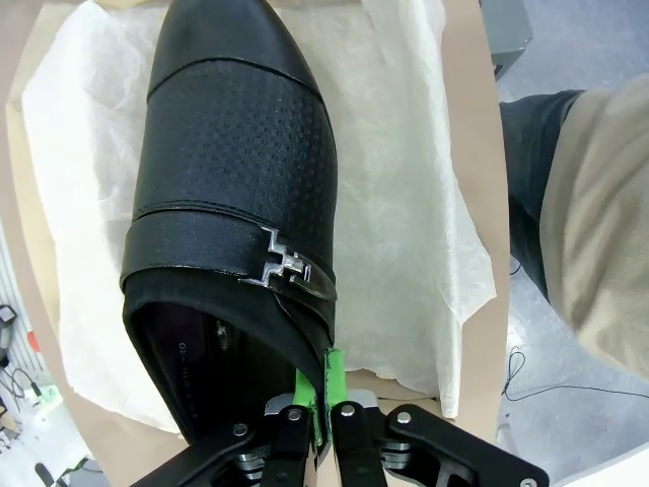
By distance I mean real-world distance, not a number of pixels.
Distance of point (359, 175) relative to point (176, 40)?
11 centimeters
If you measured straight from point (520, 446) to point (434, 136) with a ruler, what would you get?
162 centimeters
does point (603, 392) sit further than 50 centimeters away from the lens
Yes
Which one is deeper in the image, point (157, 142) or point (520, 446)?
Point (520, 446)
